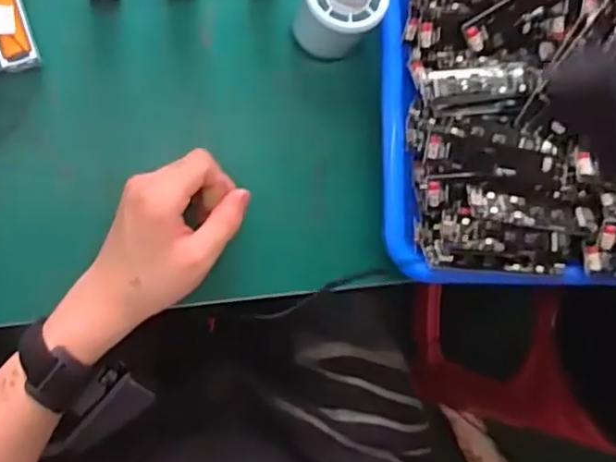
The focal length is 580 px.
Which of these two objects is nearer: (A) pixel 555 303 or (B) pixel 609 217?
(B) pixel 609 217

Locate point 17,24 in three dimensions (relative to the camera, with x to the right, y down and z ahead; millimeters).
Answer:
(-204, -144, 359)

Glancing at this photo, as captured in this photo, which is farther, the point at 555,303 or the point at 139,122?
the point at 555,303

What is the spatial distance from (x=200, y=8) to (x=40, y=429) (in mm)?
323

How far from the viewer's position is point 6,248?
0.402m

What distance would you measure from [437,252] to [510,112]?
0.371 feet

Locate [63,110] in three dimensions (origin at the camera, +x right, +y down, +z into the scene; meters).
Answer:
(-0.185, -0.090, 0.404)

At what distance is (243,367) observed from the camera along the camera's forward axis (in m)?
0.541

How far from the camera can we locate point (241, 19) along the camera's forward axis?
1.414ft

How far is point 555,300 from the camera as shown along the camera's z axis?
0.841m

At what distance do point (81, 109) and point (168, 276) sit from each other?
151 millimetres

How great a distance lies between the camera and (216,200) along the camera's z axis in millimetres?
376

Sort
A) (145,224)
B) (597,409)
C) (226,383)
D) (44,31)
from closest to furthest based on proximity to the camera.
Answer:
1. (145,224)
2. (44,31)
3. (226,383)
4. (597,409)

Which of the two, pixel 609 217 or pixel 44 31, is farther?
pixel 609 217

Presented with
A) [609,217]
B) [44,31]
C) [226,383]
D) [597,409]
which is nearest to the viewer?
[44,31]

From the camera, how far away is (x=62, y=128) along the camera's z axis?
40.5cm

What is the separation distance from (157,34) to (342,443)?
34.7 cm

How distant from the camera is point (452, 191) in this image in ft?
1.402

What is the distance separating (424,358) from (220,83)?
2.608ft

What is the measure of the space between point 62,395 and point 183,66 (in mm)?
247

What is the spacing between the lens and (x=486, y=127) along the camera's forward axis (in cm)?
43.6

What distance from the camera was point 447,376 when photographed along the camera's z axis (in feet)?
3.579

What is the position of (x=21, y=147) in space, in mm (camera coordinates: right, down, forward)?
(-214, -61, 397)
